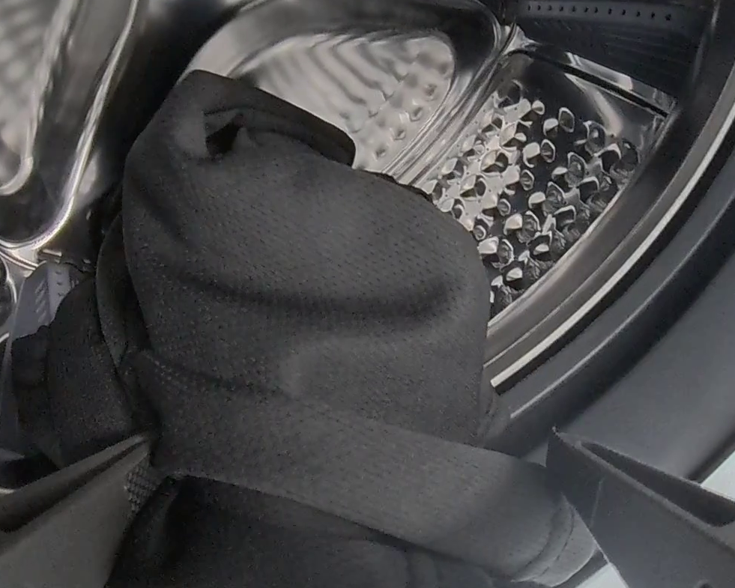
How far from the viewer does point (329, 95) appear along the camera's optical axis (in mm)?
269

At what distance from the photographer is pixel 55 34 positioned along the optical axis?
0.477 ft

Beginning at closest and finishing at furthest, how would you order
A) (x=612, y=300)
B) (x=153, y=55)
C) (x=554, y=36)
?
1. (x=612, y=300)
2. (x=153, y=55)
3. (x=554, y=36)

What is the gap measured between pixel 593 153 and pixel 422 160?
15.8 cm

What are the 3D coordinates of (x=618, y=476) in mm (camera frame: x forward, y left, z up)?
(74, -55, -41)

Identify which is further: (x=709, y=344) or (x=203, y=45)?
(x=203, y=45)

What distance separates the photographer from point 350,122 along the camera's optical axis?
300mm

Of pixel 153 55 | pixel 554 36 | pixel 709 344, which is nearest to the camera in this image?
pixel 709 344

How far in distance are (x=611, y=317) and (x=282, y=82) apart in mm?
238

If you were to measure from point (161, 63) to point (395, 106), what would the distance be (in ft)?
0.650

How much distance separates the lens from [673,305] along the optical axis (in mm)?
123

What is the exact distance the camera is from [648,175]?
0.477ft

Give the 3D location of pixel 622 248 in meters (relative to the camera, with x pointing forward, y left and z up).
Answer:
(0.142, -0.105, 0.016)

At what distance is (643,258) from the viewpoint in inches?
5.30

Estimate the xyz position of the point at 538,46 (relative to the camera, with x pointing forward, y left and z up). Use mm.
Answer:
(273, -148, 206)

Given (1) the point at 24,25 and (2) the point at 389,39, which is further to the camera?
(2) the point at 389,39

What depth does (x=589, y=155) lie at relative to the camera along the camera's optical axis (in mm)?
255

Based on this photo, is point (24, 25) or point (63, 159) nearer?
point (24, 25)

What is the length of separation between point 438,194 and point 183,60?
24.0 centimetres

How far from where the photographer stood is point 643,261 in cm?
13.5

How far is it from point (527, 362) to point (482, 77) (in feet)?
0.928

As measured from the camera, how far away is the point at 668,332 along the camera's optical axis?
0.122 meters

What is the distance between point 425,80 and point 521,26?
94 mm
